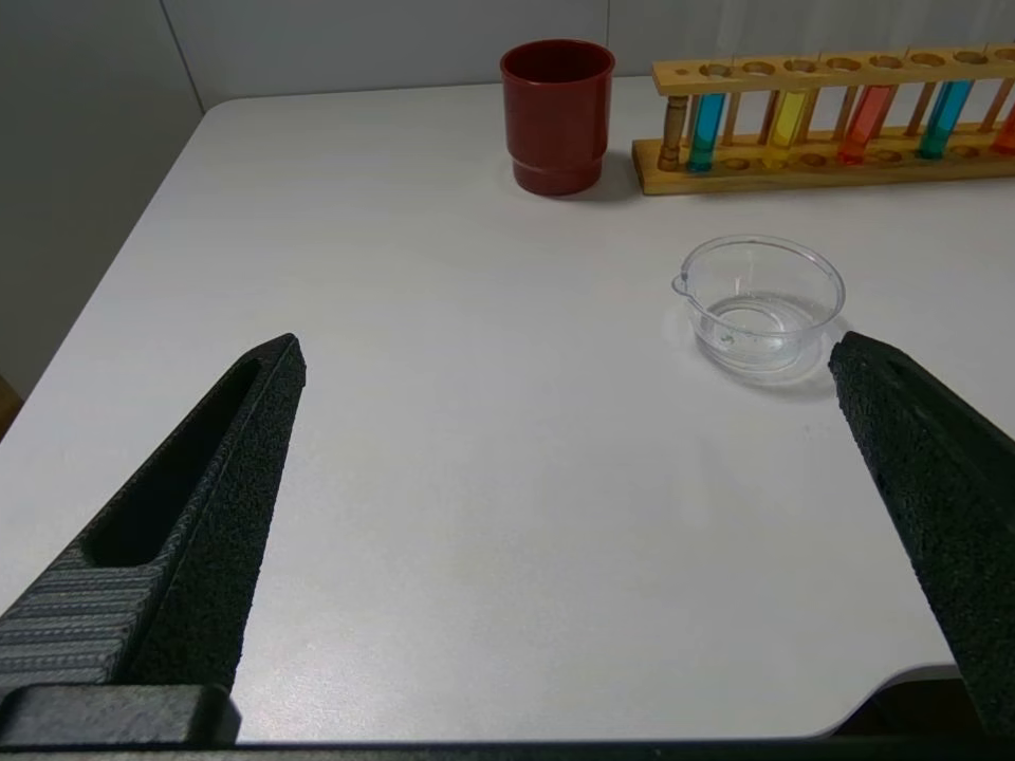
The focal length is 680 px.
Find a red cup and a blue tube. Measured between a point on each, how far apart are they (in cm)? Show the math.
Red cup: pixel (570, 149), depth ≈ 49.2 cm
Blue tube: pixel (955, 91), depth ≈ 46.9 cm
Offset across the image ≈ 26.8 cm
Depth offset = 49.2 - 46.9 = 2.3 cm
Distance = sqrt(offset across the image^2 + depth offset^2) = sqrt(26.8^2 + 2.3^2) = 26.9 cm
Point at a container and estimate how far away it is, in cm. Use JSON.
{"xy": [758, 283], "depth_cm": 43.0}
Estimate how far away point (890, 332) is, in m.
0.40
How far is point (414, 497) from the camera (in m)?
0.34
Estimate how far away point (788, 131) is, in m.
0.50
